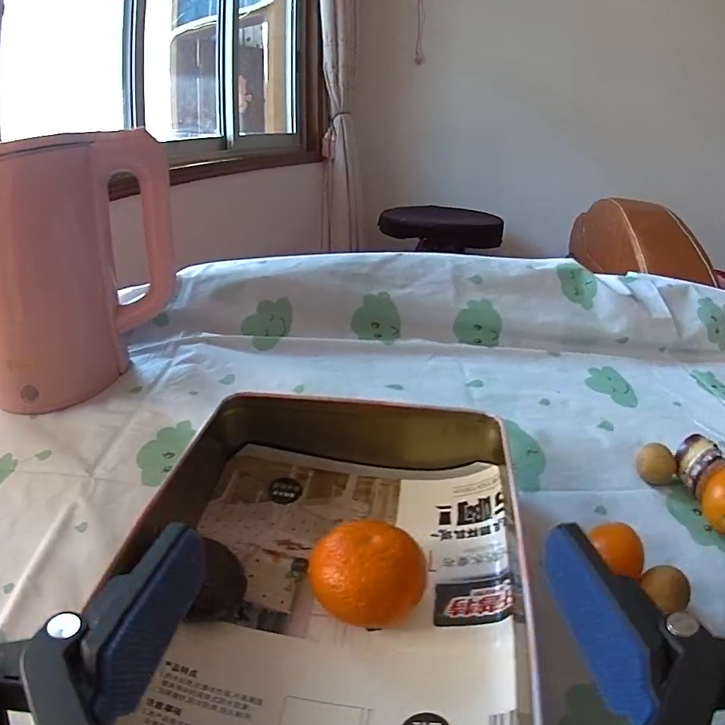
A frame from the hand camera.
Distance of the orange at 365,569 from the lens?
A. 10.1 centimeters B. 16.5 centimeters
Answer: B
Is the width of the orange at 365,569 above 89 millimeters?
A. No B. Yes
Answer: A
